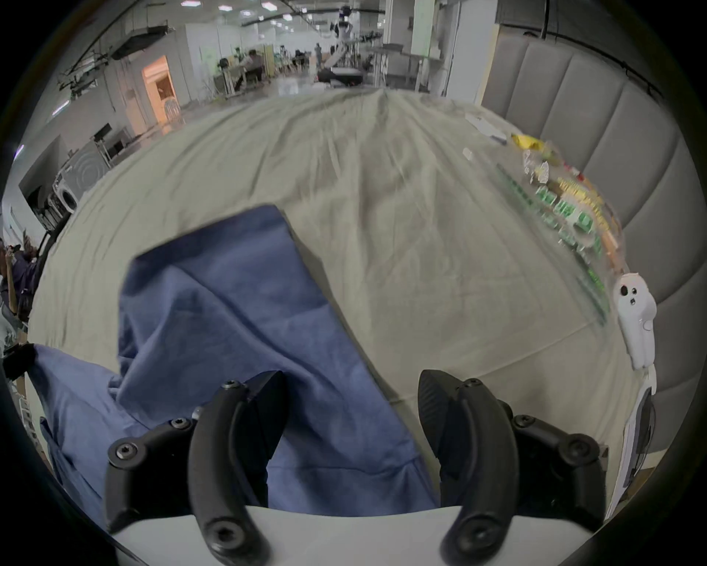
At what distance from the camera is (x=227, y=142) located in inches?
8.58

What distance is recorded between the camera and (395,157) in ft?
0.569

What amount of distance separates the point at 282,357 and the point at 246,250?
85 millimetres

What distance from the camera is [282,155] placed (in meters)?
0.181

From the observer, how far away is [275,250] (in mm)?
144

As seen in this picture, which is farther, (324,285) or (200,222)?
(200,222)

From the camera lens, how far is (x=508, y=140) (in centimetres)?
21.6

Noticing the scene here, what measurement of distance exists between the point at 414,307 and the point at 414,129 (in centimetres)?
23.1

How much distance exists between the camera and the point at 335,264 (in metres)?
0.122

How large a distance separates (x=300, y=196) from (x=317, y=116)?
0.188 metres

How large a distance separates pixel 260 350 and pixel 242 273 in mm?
59

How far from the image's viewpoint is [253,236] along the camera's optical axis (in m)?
0.153

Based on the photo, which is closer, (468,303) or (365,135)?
(468,303)

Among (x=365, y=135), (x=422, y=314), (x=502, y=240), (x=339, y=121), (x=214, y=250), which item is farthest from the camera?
(x=339, y=121)

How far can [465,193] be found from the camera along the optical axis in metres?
0.151

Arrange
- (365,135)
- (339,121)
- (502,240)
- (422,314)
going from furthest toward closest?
(339,121) > (365,135) > (502,240) > (422,314)

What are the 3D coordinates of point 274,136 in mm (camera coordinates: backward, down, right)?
(-208, -185, -100)

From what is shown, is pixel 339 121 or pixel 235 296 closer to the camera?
pixel 235 296

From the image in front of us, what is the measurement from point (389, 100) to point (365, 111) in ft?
0.314

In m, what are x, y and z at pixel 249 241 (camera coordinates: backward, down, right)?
(-0.151, -0.033, -0.082)

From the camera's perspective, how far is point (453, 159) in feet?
0.574

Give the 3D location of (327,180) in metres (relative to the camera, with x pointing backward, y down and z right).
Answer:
(-0.158, -0.084, -0.021)

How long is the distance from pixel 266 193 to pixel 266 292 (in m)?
0.084
